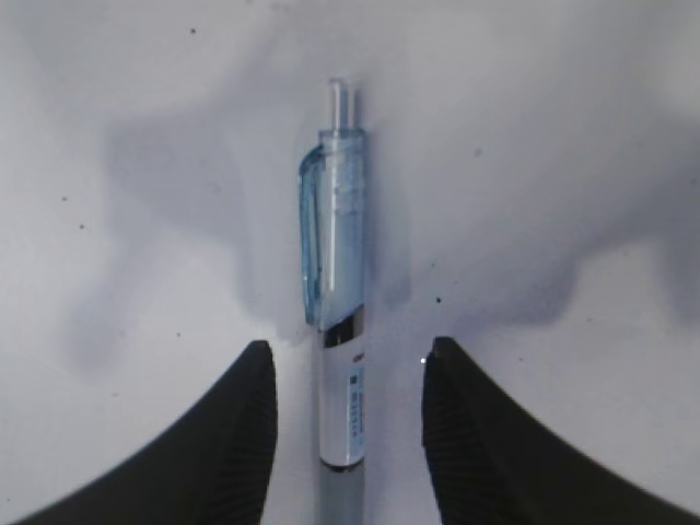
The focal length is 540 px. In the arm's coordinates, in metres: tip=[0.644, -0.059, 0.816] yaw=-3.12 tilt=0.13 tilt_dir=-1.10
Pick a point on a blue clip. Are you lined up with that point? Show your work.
Blue clip: at (308, 241)
Where the gripper would land: (348, 335)
Gap right in the image ≈ -0.011 m
Gap up in the image ≈ 0.022 m
Image right, in the arm's axes = (cos(yaw), sin(yaw)) = (cos(-3.12), sin(-3.12)) = (-1.000, -0.022)
Image up, in the arm's axes = (-sin(yaw), cos(yaw)) = (0.022, -1.000)
Move = gap right * image right + gap up * image up = -0.011 * (-1.000, -0.022) + 0.022 * (0.022, -1.000) = (0.011, -0.022) m
Target = tip + move = (0.644, -0.059) + (0.011, -0.022) = (0.655, -0.081) m
Length of the move = sqrt(0.011^2 + (-0.022)^2) = 0.025 m
Lined up (within 0.02 m)? 0.025 >= 0.02, so no
